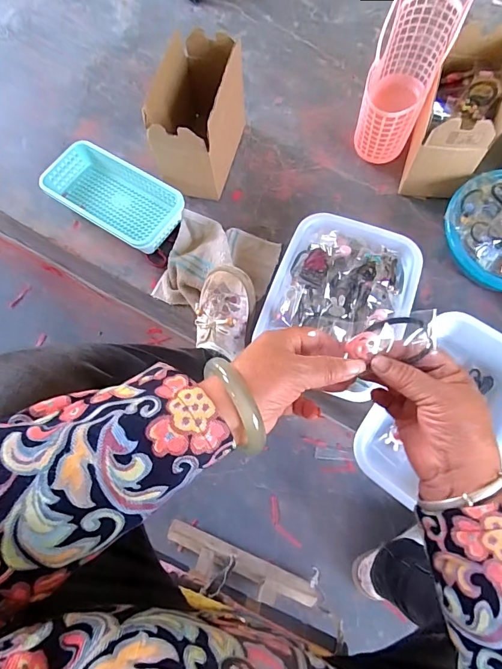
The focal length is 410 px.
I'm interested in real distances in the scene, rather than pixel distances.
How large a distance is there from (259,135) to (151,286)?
0.389 metres

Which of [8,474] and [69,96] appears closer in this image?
[8,474]

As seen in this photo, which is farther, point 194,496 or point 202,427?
point 194,496

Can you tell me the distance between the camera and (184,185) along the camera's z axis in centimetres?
74.9

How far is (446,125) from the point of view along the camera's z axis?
627 mm

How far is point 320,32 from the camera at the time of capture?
3.033 ft

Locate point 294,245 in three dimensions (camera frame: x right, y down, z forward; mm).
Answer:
(73, -148, 681)

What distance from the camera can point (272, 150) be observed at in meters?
0.825

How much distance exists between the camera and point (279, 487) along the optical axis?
802mm

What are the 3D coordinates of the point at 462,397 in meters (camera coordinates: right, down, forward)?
(0.154, 0.046, 0.298)

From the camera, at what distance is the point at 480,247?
2.139 feet

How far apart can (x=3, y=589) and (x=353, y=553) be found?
67.8cm

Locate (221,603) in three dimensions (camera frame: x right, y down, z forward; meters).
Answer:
(-0.035, 0.324, 0.491)

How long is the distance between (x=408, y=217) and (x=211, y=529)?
0.698 m

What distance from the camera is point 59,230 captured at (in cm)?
77.9

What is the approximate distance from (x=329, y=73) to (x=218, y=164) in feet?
1.238

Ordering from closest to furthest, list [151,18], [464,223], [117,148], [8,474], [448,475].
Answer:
[8,474]
[448,475]
[464,223]
[117,148]
[151,18]

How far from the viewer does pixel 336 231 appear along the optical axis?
0.689 meters

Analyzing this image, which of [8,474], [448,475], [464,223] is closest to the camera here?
[8,474]

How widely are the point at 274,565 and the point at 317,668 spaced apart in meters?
0.523

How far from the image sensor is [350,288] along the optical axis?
2.054 ft

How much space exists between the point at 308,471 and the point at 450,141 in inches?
24.87

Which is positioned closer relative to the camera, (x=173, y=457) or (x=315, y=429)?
(x=173, y=457)
